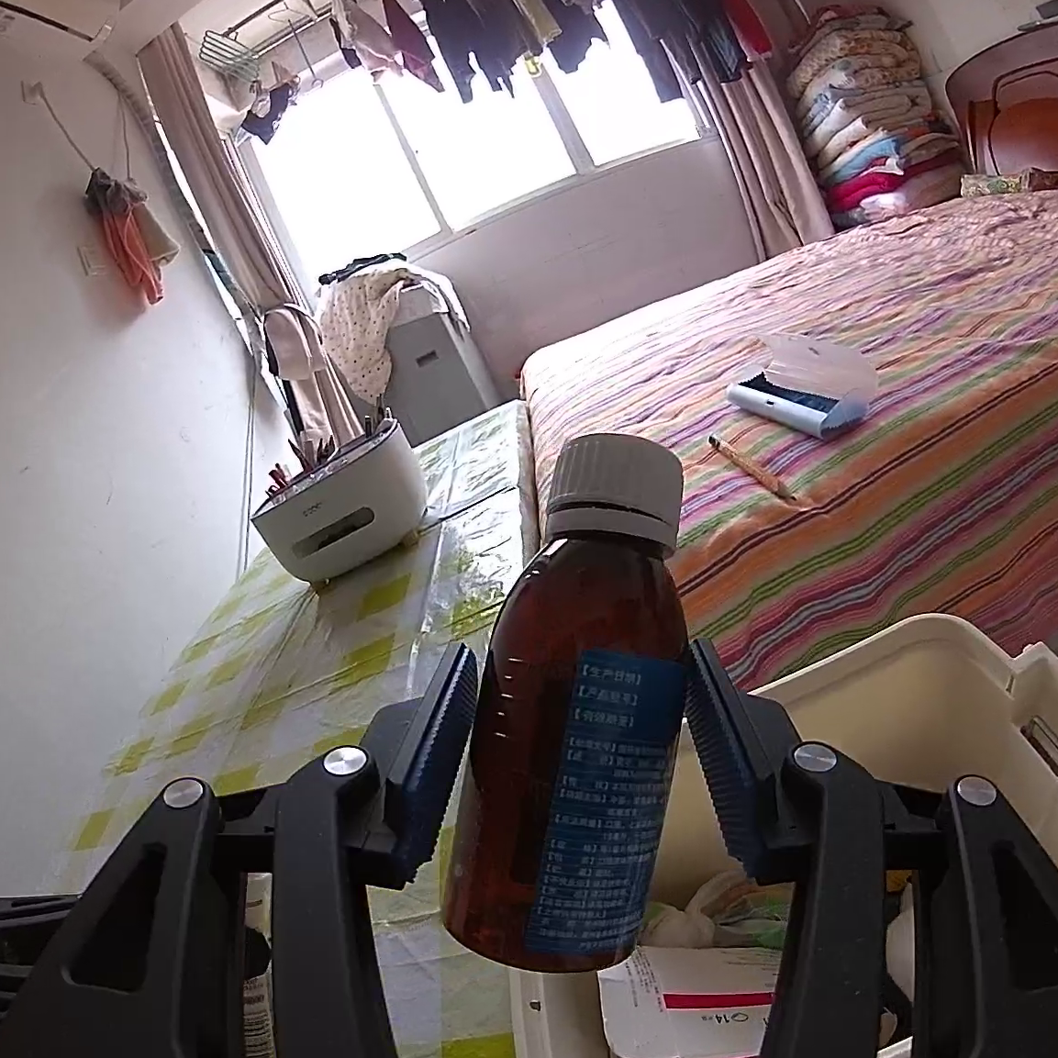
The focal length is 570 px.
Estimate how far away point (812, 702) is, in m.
0.224
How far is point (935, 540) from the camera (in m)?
0.350
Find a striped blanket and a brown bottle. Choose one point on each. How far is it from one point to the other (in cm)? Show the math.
Striped blanket: at (1014, 484), depth ~ 34.8 cm
Brown bottle: at (570, 762), depth ~ 9.3 cm
Difference in the image plane ~ 35.0 cm
Depth difference = 34.8 - 9.3 = 25.5 cm
Distance = sqrt(difference in the image plane**2 + depth difference**2) = sqrt(35.0**2 + 25.5**2) = 43.3 cm
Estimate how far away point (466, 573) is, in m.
0.494
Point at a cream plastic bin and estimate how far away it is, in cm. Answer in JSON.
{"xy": [927, 704], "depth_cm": 21.8}
